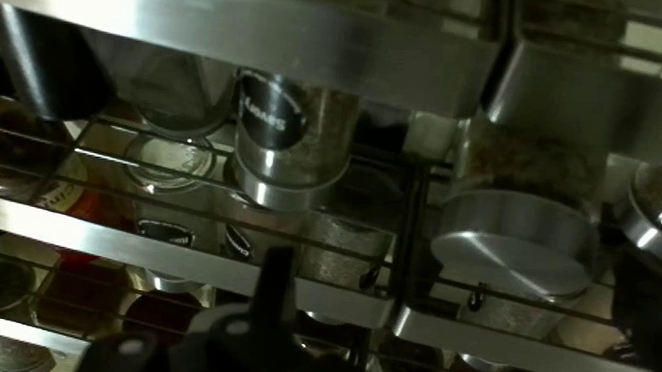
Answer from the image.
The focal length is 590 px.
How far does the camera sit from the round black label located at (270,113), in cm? 18.7 cm
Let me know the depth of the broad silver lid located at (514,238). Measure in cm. 14.6 cm
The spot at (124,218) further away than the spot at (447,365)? no
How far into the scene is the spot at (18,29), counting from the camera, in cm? 21.1 cm
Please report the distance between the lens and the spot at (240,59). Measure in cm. 15.8 cm
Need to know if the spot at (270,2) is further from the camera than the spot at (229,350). yes
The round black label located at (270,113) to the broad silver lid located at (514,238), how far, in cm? 8.5 cm
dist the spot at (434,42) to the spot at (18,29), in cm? 15.2 cm
